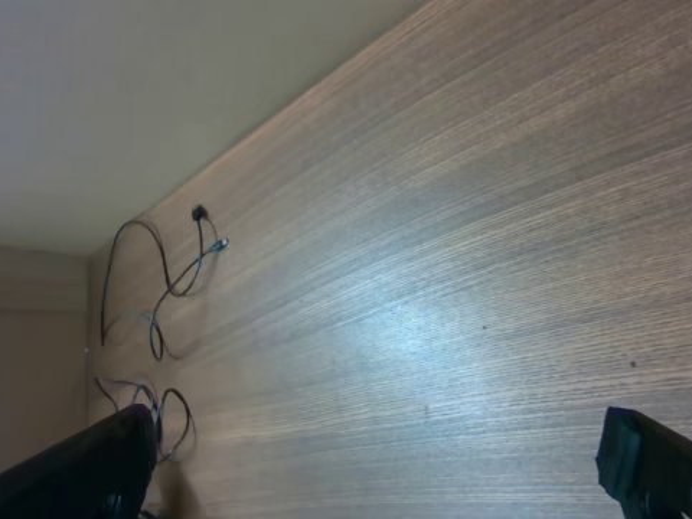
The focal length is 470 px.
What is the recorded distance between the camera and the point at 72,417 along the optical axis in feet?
2.853

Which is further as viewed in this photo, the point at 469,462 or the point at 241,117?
the point at 241,117

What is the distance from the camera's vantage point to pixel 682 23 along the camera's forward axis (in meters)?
0.294

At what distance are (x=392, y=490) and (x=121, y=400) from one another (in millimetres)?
552

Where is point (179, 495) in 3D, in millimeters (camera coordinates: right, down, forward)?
(-220, 314, 640)

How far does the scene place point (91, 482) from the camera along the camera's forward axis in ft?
0.256

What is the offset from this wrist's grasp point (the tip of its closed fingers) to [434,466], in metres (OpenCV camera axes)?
(0.067, 0.138, 0.290)

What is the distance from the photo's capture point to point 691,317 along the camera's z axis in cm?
27.3

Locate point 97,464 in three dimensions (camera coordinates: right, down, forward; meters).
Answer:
(-0.040, 0.033, 0.079)

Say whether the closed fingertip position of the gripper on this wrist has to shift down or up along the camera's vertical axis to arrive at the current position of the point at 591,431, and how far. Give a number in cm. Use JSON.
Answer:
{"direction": "down", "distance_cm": 8.4}

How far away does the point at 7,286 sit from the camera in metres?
0.855

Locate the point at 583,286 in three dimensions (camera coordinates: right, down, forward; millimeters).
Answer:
(170, 19, 320)

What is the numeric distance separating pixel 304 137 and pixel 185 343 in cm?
33.8

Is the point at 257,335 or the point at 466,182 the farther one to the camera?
the point at 257,335

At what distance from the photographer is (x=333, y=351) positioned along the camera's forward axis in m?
0.479

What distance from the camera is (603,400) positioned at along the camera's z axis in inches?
11.93

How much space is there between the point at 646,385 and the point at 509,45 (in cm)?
28.5

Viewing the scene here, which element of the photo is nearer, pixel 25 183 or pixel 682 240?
pixel 682 240

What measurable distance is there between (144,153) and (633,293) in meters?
0.599

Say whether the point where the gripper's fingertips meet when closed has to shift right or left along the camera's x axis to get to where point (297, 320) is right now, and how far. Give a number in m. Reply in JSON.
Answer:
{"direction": "left", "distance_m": 0.059}

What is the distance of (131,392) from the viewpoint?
0.764 meters

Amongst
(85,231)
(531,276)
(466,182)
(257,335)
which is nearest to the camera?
(531,276)

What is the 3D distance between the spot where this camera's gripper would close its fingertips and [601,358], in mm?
273

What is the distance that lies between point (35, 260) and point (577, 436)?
93.8cm

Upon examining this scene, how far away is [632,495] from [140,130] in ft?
2.072

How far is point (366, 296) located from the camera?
0.457 metres

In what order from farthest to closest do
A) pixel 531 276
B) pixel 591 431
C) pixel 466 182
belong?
pixel 466 182
pixel 531 276
pixel 591 431
